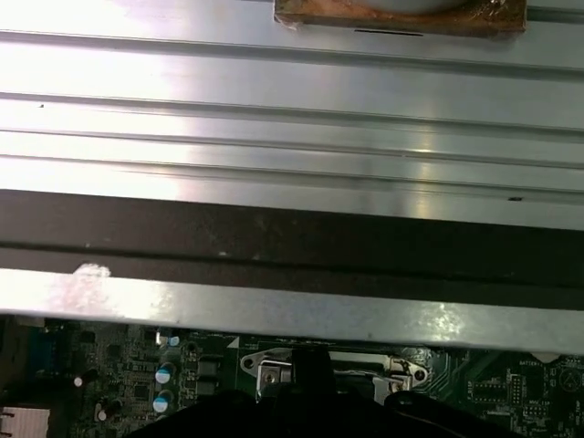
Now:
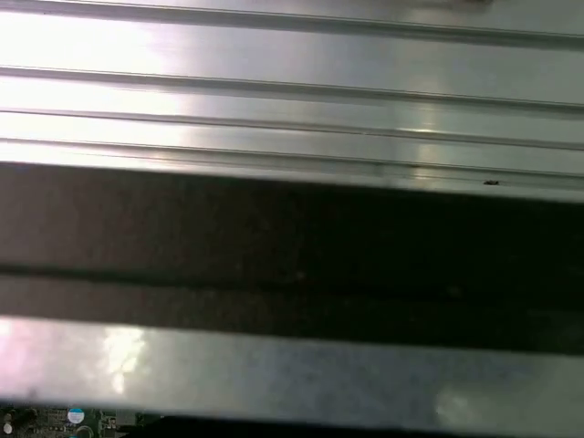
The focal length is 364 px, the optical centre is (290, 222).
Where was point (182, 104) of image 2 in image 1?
[241, 129]
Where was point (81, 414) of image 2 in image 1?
[164, 404]
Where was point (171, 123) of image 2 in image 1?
[231, 146]
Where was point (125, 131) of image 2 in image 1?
[190, 153]
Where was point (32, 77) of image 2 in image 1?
[108, 105]
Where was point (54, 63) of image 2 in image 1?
[128, 93]
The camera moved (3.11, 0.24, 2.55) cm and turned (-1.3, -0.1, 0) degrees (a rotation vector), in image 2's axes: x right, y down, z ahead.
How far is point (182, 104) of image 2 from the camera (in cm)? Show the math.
Match in image 1: (241, 129)
Lens distortion: small
With the camera's turn undone = (241, 129) rotated by (1.3, 0.1, 0) degrees = (241, 120)
Parallax in x = 241 - 182 = 59 px
Pixels from centre = 241 - 290 = -49 px
Depth = (focal length × move right - pixels from centre × move ahead) / parallax = (364 × 3.11 - (-49) × 2.55) / 59 = (1132.04 - (-124.95)) / 59 = 1256.99 / 59 = 21.3 cm
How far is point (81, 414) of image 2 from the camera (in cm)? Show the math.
Match in image 1: (164, 404)
Lens distortion: small
With the camera's turn undone = (164, 404) rotated by (1.3, 0.1, 0) degrees = (166, 394)
Parallax in x = 166 - 81 = 85 px
Pixels from centre = 166 - 290 = -124 px
Depth = (focal length × move right - pixels from centre × move ahead) / parallax = (364 × 3.11 - (-124) × 2.55) / 85 = (1132.04 - (-316.2)) / 85 = 1448.24 / 85 = 17.0 cm
